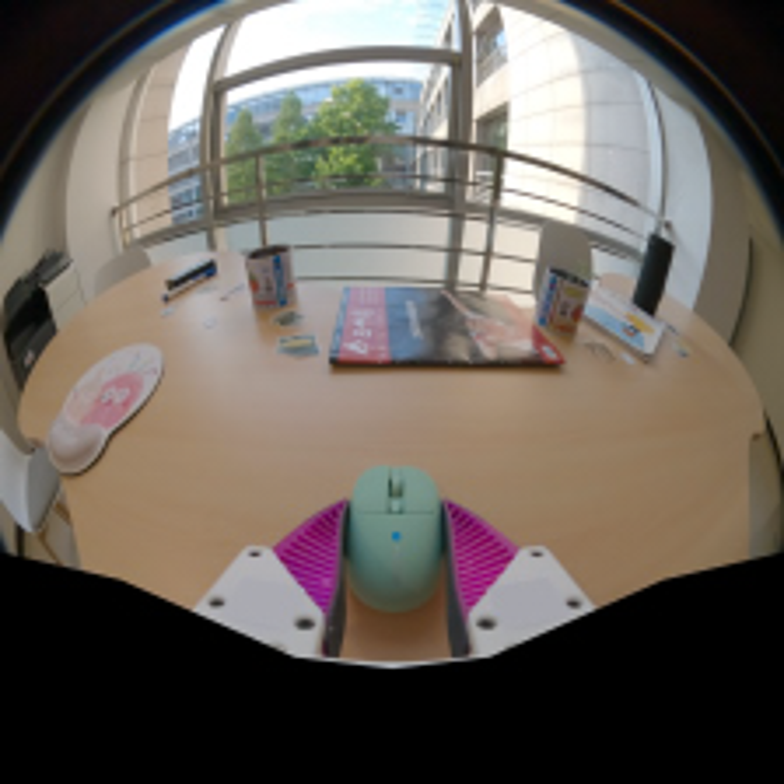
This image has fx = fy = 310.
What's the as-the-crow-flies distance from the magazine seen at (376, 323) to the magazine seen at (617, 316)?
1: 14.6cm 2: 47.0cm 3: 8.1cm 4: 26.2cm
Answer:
2
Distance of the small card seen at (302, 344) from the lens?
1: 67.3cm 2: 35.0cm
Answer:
2
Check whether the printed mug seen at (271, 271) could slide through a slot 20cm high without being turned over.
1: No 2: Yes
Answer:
2
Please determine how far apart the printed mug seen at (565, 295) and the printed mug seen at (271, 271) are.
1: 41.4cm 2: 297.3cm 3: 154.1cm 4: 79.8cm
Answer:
1
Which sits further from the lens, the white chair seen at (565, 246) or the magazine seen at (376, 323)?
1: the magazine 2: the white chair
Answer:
2
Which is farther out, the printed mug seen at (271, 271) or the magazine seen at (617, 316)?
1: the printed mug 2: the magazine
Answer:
2
